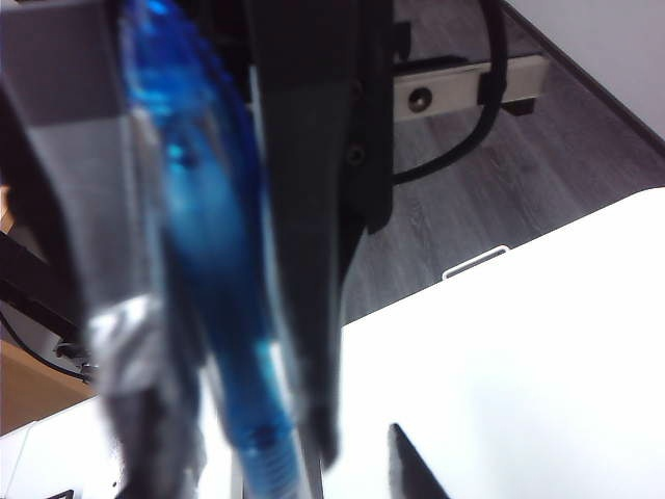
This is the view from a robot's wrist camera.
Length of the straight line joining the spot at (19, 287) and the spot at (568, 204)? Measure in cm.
roughly 136.1 cm
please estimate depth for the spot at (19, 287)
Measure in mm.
Estimated at 398 mm.
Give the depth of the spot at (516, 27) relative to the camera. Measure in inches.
Estimated at 82.9 in.
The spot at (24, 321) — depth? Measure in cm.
Around 41.5 cm.
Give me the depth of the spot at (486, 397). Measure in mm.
Maybe 469 mm.
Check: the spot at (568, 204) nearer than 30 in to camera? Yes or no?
no
